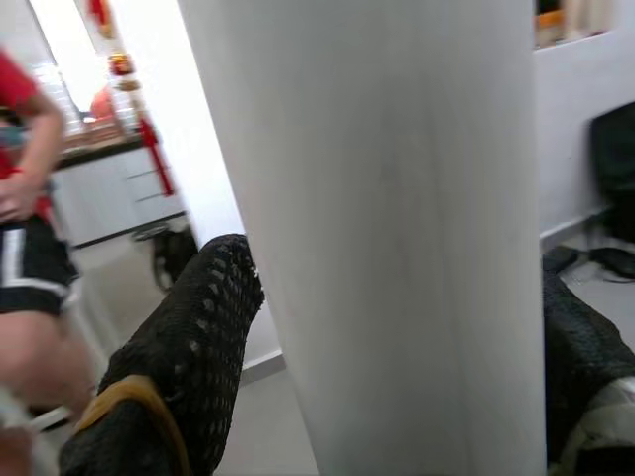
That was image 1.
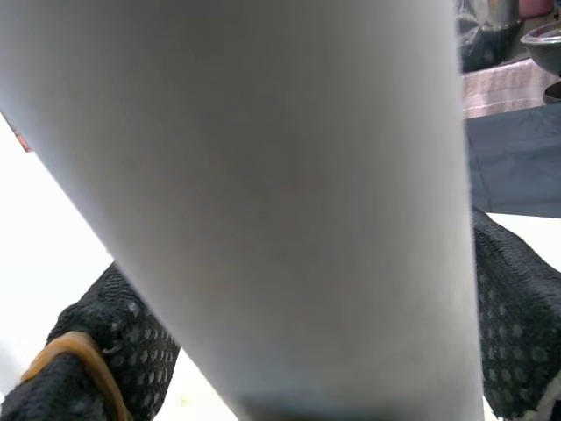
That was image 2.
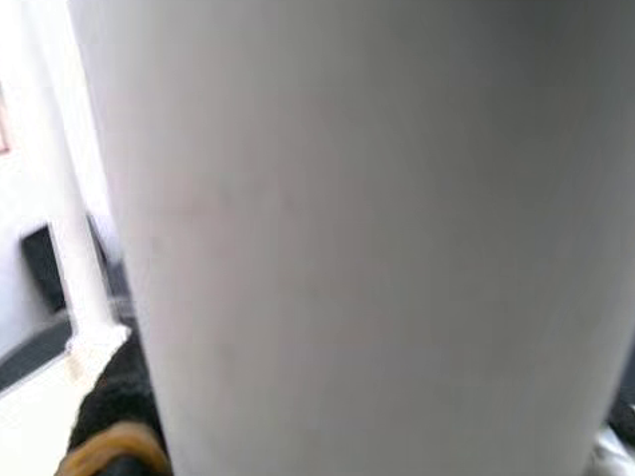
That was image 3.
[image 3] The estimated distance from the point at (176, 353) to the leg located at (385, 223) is 3.1 centimetres.
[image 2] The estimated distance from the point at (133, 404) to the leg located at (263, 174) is 4.8 centimetres.
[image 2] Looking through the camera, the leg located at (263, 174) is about 5.7 centimetres away.
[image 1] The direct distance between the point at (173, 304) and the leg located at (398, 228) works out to 3.9 centimetres.
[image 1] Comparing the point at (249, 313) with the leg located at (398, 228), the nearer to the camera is the leg located at (398, 228).
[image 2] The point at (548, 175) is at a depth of 45.1 centimetres.
